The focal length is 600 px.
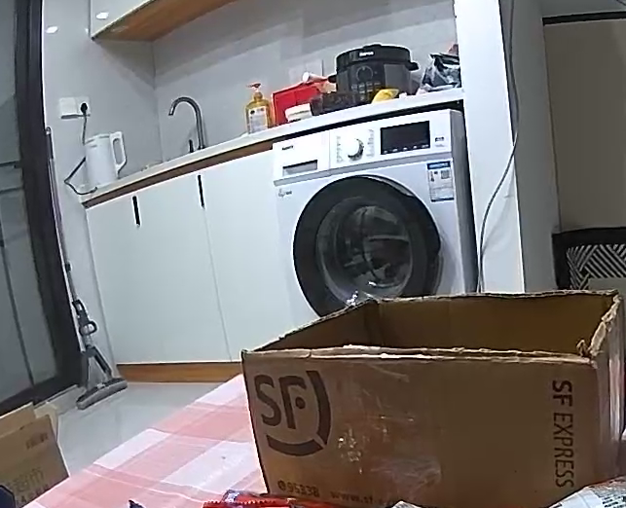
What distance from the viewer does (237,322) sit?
2680mm

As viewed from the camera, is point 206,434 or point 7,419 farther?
point 7,419

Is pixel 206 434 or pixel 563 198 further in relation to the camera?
pixel 563 198

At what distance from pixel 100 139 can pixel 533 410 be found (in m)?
3.220

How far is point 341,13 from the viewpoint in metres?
2.753

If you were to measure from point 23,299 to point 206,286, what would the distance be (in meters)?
1.061

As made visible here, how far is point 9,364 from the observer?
279.2 centimetres

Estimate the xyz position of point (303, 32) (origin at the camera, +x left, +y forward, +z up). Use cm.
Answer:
(10.8, 287.2, 111.4)

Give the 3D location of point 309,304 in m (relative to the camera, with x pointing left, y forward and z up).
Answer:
(0.013, 2.261, -0.187)

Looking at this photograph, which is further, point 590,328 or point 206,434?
point 206,434

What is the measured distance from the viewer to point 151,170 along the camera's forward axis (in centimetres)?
284.2

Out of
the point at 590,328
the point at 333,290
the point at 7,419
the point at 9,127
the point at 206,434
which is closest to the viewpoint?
the point at 590,328

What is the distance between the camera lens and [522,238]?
1.784 meters

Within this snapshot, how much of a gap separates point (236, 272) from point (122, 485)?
2.125m

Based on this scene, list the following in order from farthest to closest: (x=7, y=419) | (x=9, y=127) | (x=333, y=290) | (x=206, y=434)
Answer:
(x=9, y=127) > (x=333, y=290) > (x=7, y=419) > (x=206, y=434)

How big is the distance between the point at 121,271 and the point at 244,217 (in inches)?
35.34

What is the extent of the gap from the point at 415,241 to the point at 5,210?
2168mm

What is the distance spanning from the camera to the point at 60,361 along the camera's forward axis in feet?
10.011

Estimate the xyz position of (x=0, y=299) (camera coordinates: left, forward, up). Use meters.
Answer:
(1.621, 2.791, -0.104)

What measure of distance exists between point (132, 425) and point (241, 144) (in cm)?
126.4

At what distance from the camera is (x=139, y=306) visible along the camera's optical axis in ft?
9.946

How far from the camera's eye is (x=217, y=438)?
0.594 meters

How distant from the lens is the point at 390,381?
326mm
